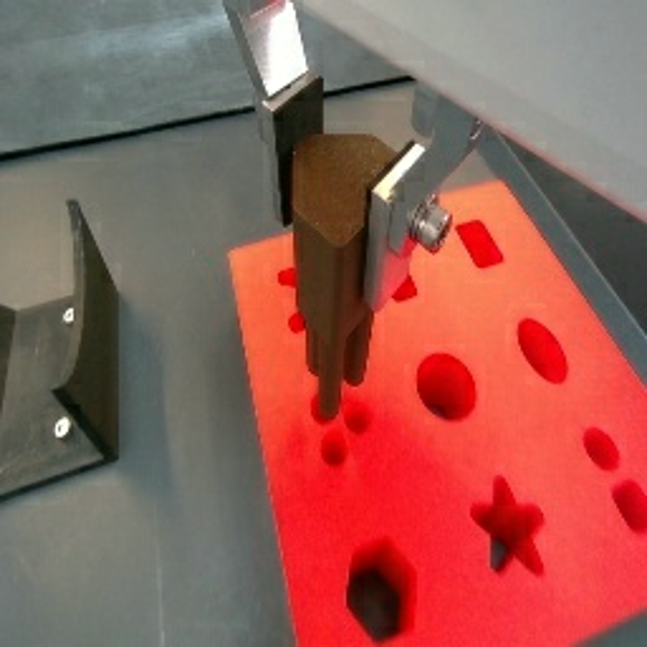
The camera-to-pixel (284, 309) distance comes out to 26.1 centimeters.
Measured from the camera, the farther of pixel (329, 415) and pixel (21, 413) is pixel (21, 413).
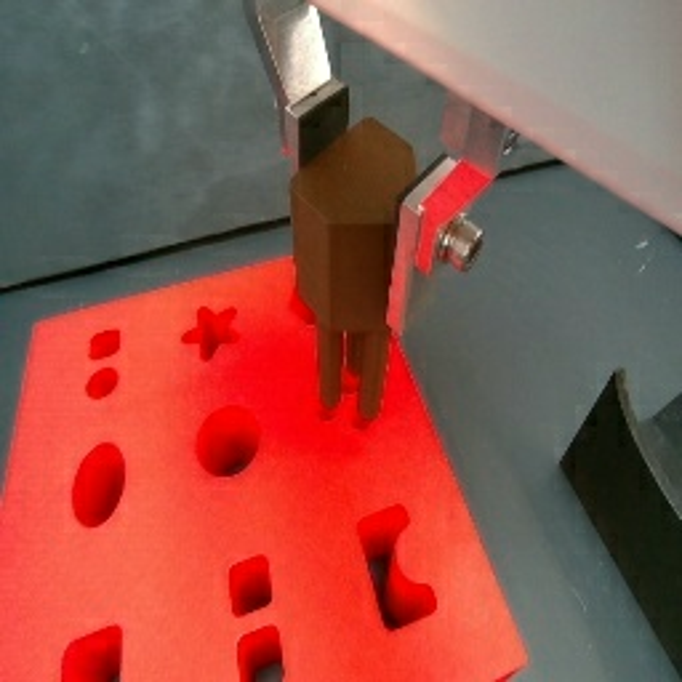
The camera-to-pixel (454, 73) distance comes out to 7.2 centimeters.
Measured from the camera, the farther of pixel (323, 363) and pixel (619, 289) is pixel (619, 289).
